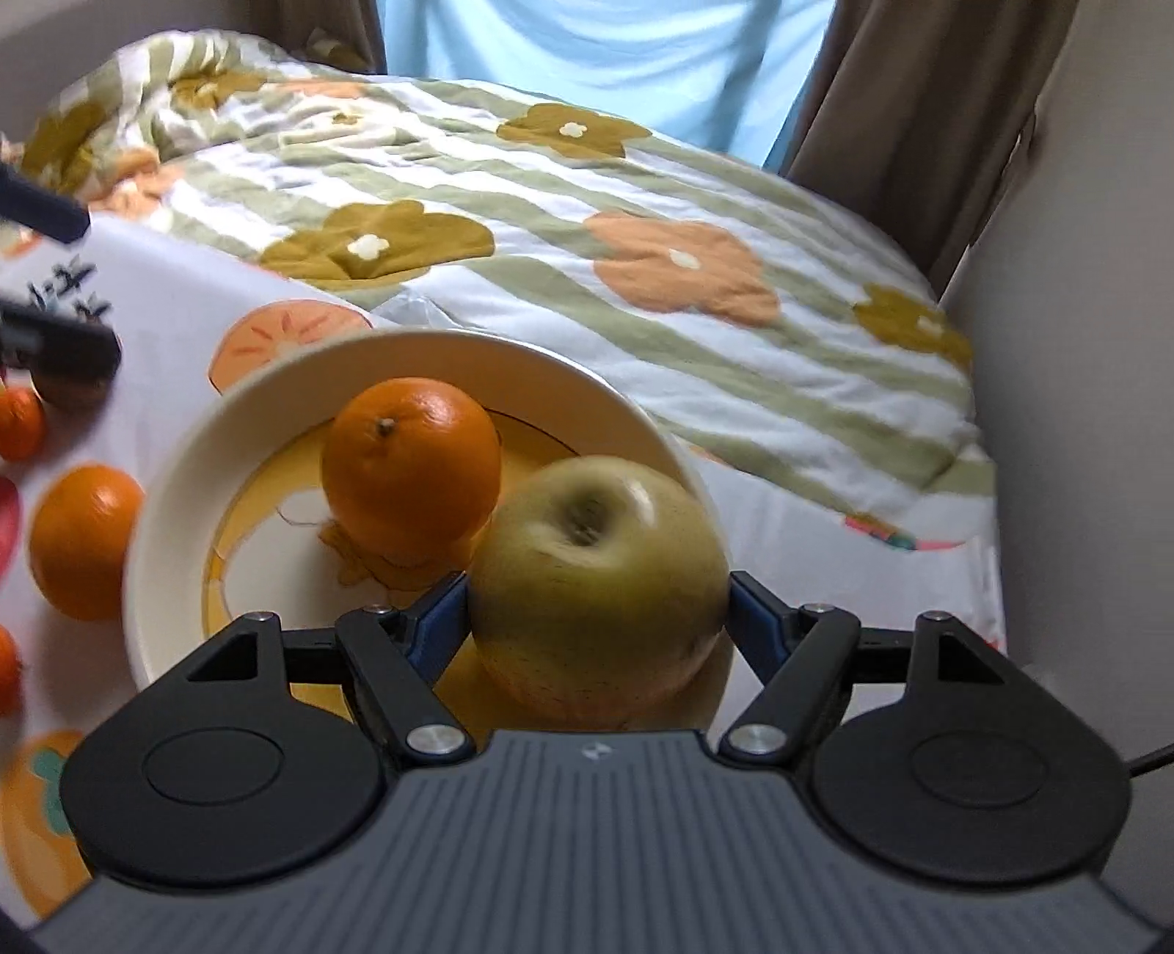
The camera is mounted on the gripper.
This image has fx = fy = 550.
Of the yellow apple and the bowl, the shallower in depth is the yellow apple.
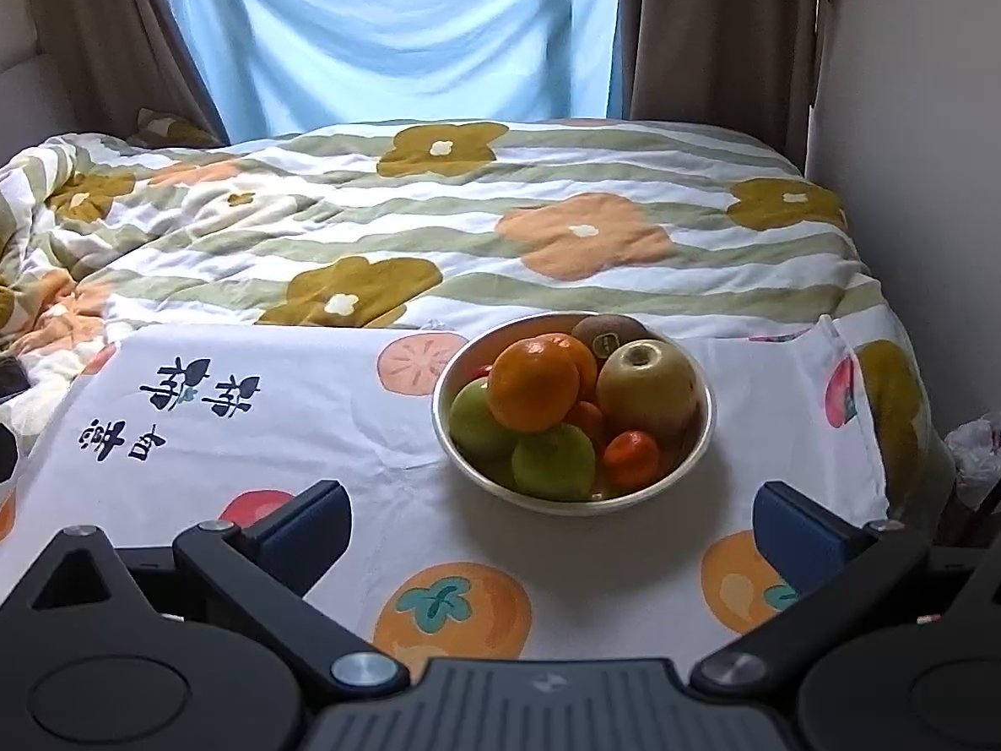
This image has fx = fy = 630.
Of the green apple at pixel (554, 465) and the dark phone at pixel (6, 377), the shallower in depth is the green apple.
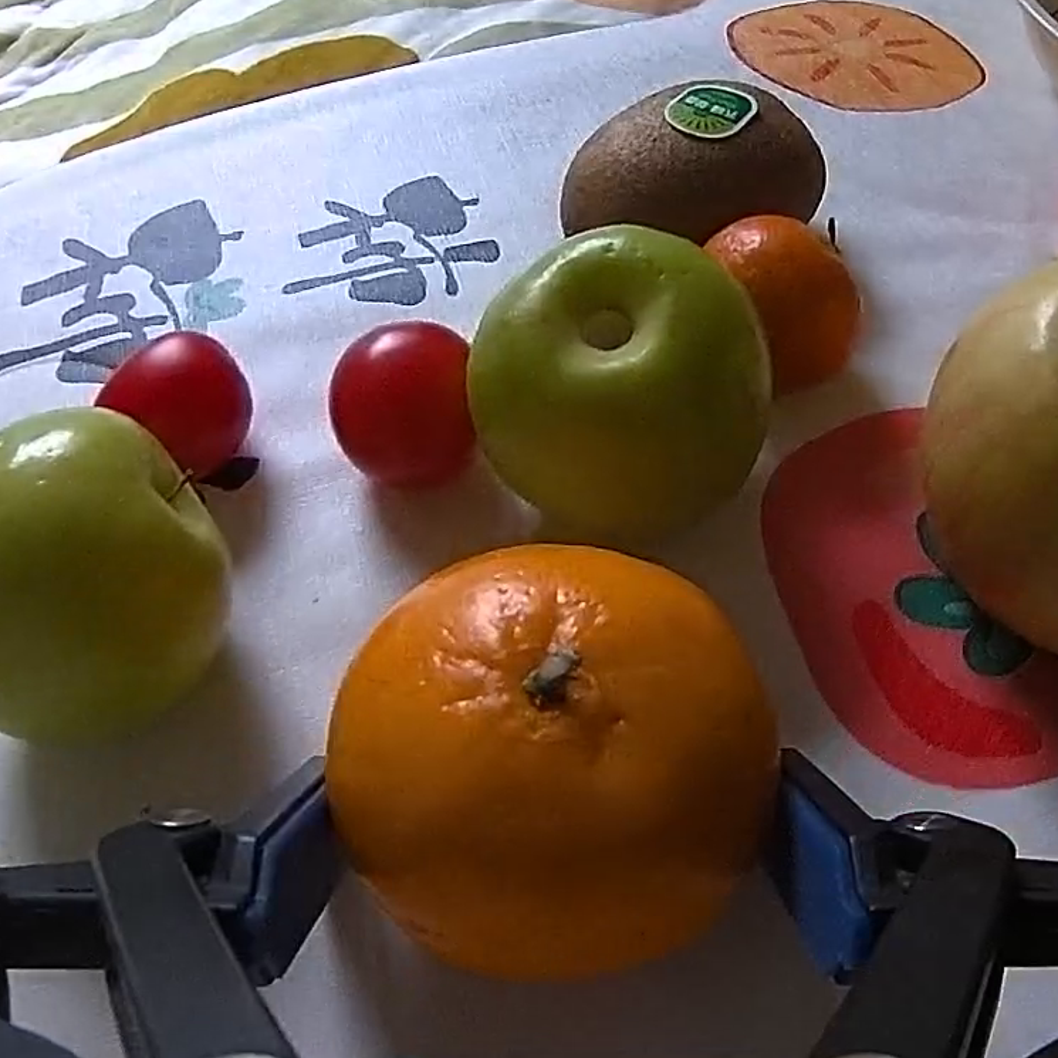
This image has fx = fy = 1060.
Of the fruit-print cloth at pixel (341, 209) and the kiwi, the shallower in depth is the kiwi.
